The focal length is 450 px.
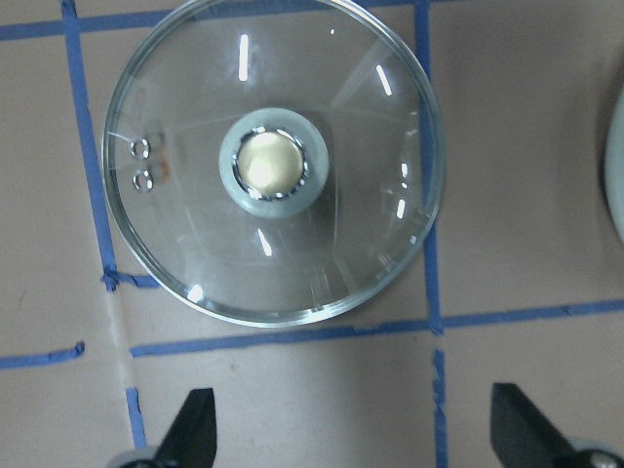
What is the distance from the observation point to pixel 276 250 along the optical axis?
1.103 ft

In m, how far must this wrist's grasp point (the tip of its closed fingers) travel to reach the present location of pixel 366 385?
0.206

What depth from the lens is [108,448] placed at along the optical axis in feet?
1.180

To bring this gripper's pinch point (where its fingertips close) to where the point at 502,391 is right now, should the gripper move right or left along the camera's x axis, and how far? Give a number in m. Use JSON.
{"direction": "right", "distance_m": 0.045}

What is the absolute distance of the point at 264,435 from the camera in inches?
14.18

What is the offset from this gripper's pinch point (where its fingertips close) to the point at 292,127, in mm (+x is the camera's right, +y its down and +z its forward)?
(-27, -126, 127)

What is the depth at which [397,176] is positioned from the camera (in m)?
0.329

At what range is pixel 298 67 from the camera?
313mm

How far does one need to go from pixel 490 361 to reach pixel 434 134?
182 millimetres

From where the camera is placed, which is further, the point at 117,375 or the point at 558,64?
the point at 117,375

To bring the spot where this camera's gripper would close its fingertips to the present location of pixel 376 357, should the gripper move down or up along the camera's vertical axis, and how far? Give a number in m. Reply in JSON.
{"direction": "down", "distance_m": 0.038}

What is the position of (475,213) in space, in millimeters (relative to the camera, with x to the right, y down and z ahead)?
(118, -15, 335)

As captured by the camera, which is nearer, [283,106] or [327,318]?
[283,106]

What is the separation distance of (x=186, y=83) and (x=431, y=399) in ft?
0.988

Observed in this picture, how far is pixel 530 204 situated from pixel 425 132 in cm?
9.6

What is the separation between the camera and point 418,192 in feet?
1.087

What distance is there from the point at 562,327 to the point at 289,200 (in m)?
0.239

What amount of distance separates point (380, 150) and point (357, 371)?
0.561ft

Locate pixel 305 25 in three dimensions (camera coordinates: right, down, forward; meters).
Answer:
(-0.007, -0.142, 0.309)

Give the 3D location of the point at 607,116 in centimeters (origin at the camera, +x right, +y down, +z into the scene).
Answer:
(21.1, -8.4, 32.5)

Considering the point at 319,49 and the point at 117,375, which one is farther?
the point at 117,375

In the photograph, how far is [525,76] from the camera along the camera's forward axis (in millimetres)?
319

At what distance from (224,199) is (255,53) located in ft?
0.342

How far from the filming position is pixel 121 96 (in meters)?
0.314

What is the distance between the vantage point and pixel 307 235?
335 mm
